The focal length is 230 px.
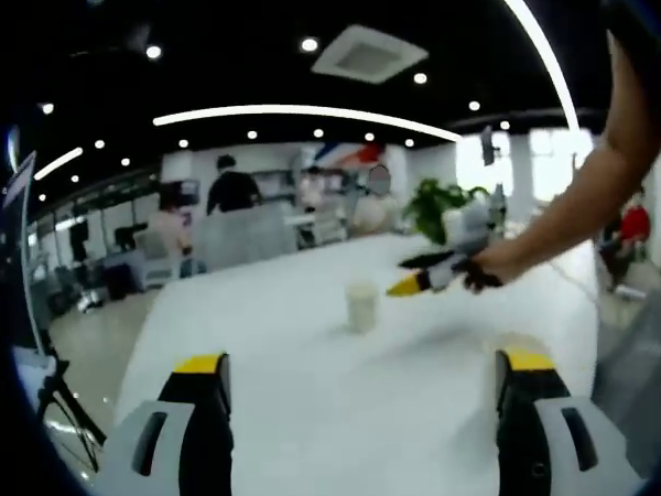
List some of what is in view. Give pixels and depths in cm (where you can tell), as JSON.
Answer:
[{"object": "pale paper cup", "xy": [361, 306], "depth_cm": 41.4}, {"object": "white table", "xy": [311, 402], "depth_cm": 27.1}, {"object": "green plant", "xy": [443, 204]}]

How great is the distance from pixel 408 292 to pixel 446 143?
653.1 cm

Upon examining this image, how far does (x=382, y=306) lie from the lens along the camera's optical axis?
0.53 metres

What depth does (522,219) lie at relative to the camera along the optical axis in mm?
3945

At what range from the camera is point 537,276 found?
1.702 feet

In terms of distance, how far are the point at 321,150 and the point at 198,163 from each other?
298.3 cm

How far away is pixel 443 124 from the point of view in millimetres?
4544

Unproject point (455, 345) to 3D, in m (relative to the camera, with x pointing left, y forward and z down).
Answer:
(-0.213, 0.339, 0.169)

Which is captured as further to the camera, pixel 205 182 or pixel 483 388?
pixel 205 182

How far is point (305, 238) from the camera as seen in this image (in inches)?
118.70

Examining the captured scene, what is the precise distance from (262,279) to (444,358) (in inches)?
26.90

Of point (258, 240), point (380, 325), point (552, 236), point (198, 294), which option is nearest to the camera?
point (552, 236)

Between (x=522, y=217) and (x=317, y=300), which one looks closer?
(x=317, y=300)

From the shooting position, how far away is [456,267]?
307 mm

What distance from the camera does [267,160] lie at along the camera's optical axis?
499.9 centimetres

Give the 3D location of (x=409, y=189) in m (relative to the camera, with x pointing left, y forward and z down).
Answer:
(-2.379, 6.750, -1.823)

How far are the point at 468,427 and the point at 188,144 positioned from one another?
543.3 centimetres

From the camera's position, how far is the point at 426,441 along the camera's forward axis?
0.18 meters
